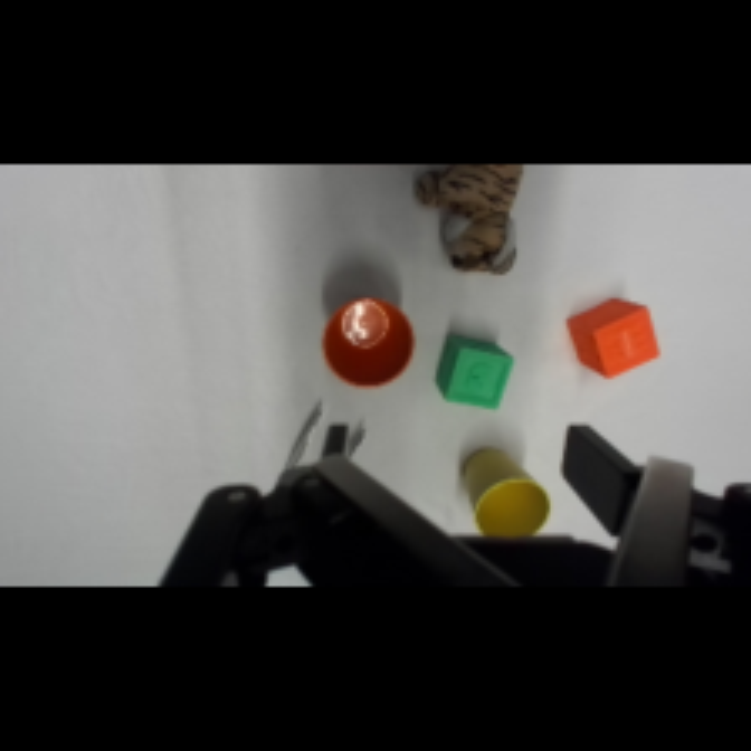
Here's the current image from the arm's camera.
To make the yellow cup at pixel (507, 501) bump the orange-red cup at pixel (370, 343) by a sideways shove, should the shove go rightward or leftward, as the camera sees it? leftward
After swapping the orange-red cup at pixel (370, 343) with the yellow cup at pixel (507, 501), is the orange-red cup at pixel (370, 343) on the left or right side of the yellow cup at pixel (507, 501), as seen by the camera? right
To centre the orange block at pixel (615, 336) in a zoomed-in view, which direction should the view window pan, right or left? right
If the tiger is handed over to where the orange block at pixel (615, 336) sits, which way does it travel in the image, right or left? right
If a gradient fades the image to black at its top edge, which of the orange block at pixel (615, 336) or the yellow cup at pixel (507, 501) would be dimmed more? the orange block
